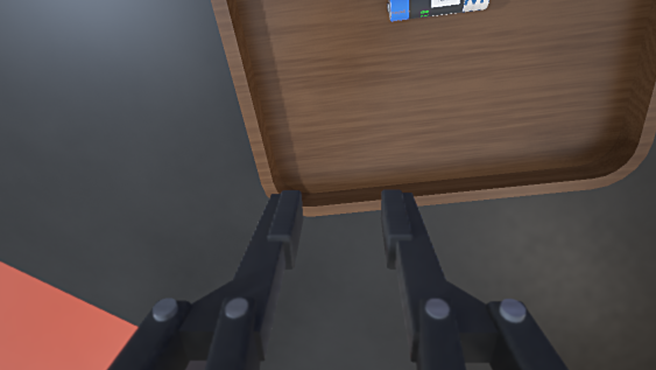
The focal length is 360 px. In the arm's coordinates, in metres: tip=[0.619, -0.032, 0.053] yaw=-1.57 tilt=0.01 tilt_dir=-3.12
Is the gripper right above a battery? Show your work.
Battery: pixel (438, 0)
Spot straight below the gripper: (345, 97)
Offset right in the image ~ 0.048 m
Offset up in the image ~ 0.055 m
Image right, in the arm's axes = (cos(yaw), sin(yaw)) = (cos(-1.57), sin(-1.57)) = (0.001, -1.000)
Image up, in the arm's axes = (-sin(yaw), cos(yaw)) = (1.000, 0.001)
Move = offset right * image right + offset up * image up = 0.048 * (0.001, -1.000) + 0.055 * (1.000, 0.001) = (0.055, -0.048) m
Target = tip + move = (0.619, -0.032) + (0.055, -0.048) = (0.674, -0.080) m
Length of the move = sqrt(0.055**2 + (-0.048)**2) = 0.073 m
Lined up (within 0.02 m)? 0.073 >= 0.02, so no
